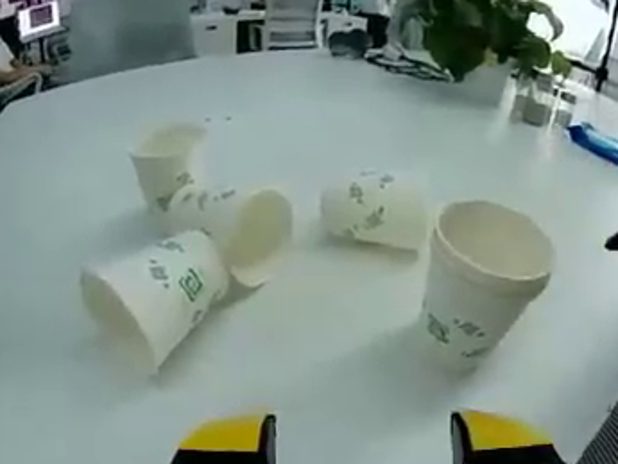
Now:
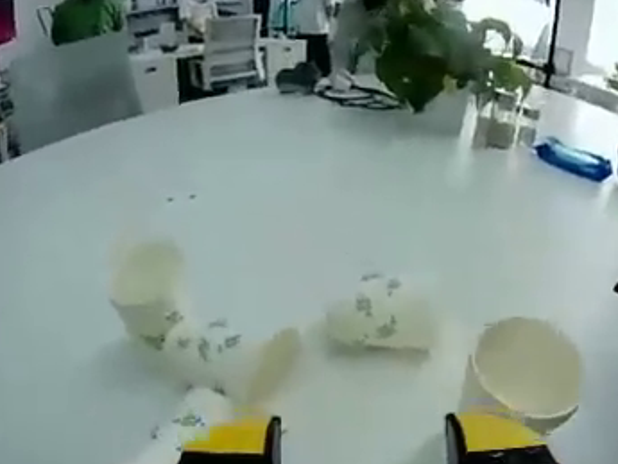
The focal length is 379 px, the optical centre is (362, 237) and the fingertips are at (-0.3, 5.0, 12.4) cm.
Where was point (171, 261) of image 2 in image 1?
[193, 136]
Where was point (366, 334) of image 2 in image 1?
[356, 224]
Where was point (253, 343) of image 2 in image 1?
[244, 195]
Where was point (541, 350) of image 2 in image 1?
[516, 236]
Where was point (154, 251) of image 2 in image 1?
[180, 130]
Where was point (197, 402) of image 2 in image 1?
[184, 238]
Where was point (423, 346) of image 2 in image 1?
[413, 247]
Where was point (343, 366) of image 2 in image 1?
[333, 255]
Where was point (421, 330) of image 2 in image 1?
[411, 229]
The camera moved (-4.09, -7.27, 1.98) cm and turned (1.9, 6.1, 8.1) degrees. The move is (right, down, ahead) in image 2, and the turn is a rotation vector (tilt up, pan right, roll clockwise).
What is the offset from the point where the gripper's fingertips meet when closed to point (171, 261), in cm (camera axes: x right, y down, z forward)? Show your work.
In image 1: (193, 136)
Lens distortion: too large to triangulate
Depth ≈ 26.0 cm
Right of the camera ≈ -14.5 cm
Down from the camera ≈ 1.8 cm
From the fingertips = (right, down, depth) − fingertips = (-14.5, 1.8, 26.0) − (-0.3, 5.0, 12.4) = (-14.2, -3.2, 13.6) cm
Between the fingers? no
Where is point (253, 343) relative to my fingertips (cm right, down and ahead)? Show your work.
In image 1: (244, 195)
Lens distortion: small
With the camera's turn undone = (244, 195) rotated by (-1.9, -6.1, -8.1) degrees = (194, 227)
Parallax in y = 227 − 343 = -116 px
Pixels from centre = 227 − 237 = -10 px
Depth = (focal length × move down − pixels from centre × move ahead) / parallax = (379 × (-7.27) − (-10) × 1.98) / (-116) = (-2755.33 − (-19.8)) / (-116) = -2735.53 / (-116) = 23.6 cm
Right of the camera ≈ -7.2 cm
Down from the camera ≈ 7.0 cm
From the fingertips = (right, down, depth) − fingertips = (-7.2, 7.0, 23.6) − (-0.3, 5.0, 12.4) = (-6.9, 2.0, 11.2) cm
Between the fingers? no
